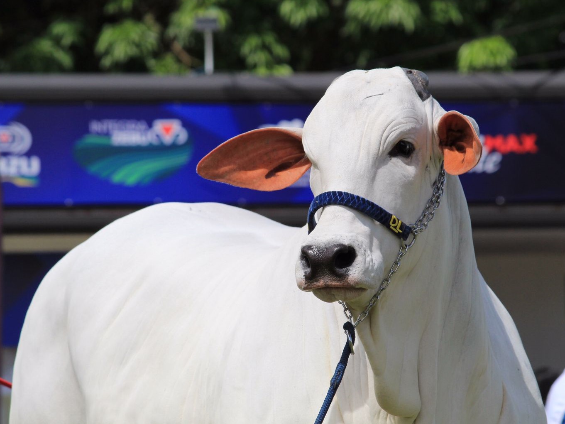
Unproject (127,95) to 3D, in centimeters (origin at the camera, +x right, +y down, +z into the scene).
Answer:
(-141, -106, 1641)

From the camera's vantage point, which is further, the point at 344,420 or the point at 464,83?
the point at 464,83

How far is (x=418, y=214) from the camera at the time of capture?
503cm

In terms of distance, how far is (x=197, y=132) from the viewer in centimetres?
1646

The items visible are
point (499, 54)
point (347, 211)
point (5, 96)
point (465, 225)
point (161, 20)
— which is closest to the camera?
point (347, 211)

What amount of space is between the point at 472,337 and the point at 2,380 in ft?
12.6

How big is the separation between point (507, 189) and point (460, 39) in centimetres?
681

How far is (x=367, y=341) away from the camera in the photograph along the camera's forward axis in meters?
4.99

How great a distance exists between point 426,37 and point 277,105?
6.97 m

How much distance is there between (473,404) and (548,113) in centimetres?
1163

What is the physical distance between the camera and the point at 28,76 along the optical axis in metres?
16.5

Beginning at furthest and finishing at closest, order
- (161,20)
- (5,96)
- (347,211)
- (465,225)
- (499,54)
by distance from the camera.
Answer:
(161,20) > (499,54) > (5,96) > (465,225) > (347,211)

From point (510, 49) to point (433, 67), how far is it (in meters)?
2.52

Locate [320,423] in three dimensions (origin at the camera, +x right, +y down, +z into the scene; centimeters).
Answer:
(11, 59, 502)

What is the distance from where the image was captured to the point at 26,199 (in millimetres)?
16336

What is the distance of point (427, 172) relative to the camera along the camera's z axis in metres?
5.14

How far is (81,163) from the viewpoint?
1641 centimetres

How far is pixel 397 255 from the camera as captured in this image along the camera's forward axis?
16.0 ft

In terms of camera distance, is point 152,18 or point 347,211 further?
point 152,18

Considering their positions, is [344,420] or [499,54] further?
[499,54]

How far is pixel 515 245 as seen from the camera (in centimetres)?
1943

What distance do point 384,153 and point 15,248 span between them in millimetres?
13712

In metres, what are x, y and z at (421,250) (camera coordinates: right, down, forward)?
(0.39, 0.11, 5.09)
